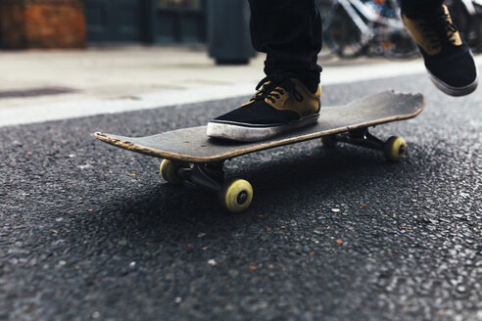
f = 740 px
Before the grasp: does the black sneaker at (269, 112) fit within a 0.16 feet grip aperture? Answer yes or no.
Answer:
No
